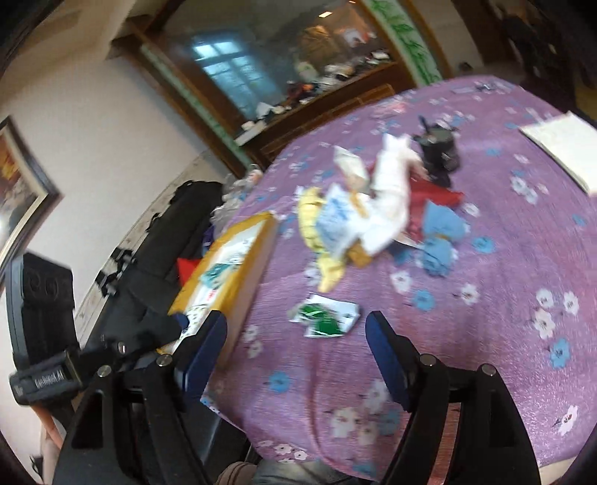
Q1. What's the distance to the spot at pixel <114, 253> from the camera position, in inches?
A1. about 41.8 in

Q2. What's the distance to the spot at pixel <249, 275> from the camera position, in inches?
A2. about 12.8 in

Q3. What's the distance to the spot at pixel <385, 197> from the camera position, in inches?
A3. about 8.7 in

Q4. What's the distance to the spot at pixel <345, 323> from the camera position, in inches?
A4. about 7.8 in

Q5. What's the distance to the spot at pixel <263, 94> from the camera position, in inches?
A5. about 53.6 in

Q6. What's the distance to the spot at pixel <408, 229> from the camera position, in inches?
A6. about 8.7 in

